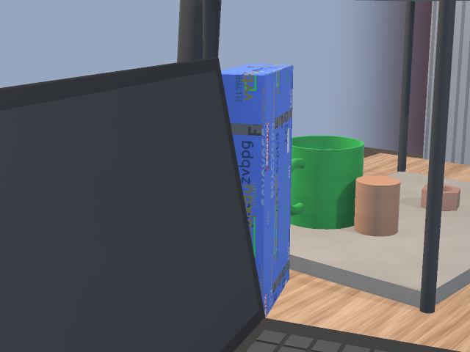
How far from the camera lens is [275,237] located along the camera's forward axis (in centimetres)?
55.5

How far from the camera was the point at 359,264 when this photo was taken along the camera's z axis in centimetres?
61.5

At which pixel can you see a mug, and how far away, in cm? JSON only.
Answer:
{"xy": [324, 180], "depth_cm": 70.2}

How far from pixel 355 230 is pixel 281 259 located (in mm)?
151

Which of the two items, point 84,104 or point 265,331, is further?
point 265,331

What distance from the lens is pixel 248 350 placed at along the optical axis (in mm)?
462

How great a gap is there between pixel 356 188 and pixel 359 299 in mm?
152

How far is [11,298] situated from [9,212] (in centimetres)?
3.4

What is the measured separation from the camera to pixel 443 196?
2.539 ft

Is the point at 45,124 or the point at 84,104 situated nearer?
the point at 45,124

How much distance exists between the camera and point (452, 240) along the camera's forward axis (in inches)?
26.78

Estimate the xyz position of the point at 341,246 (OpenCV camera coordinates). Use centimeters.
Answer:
(9.9, 6.5, 66.1)

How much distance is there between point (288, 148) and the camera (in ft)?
1.91

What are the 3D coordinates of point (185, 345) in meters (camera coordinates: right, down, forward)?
(-0.028, 0.096, 0.405)

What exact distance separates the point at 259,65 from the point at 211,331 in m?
0.23

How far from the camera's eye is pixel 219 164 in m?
0.47

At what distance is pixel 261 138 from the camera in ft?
1.65

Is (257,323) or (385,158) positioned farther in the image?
(385,158)
